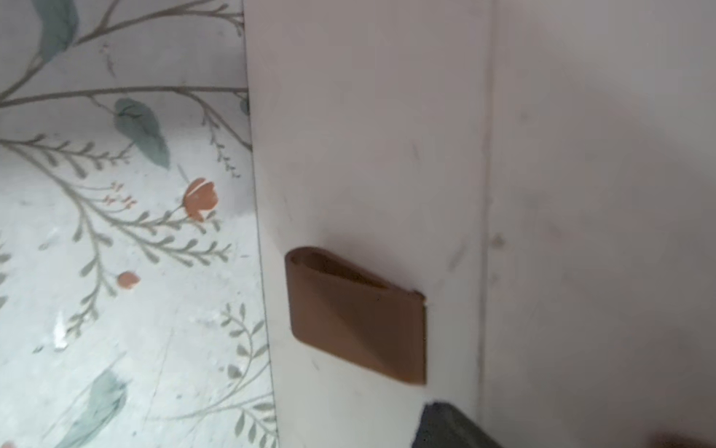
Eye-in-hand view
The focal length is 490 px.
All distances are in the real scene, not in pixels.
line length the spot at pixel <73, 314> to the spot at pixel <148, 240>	2.7cm.
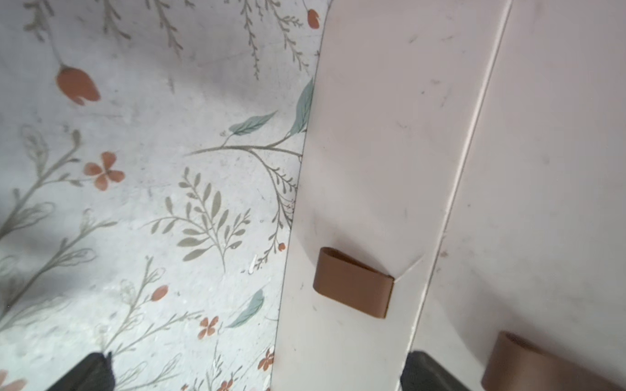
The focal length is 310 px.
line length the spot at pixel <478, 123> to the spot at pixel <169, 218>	11.8cm.
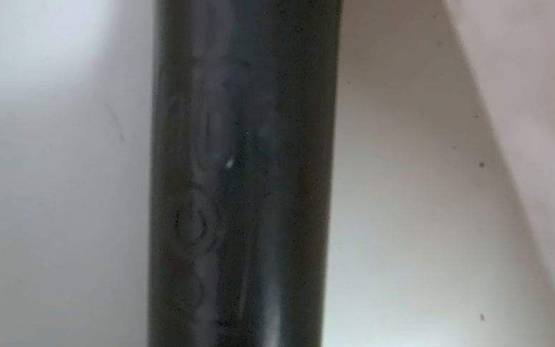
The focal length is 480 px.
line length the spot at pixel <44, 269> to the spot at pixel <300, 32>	7.2cm.
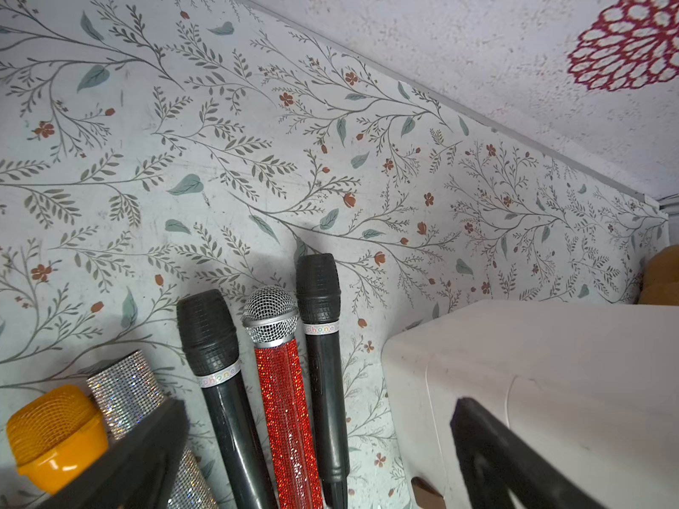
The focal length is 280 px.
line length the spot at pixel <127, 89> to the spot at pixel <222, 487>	35.5cm.
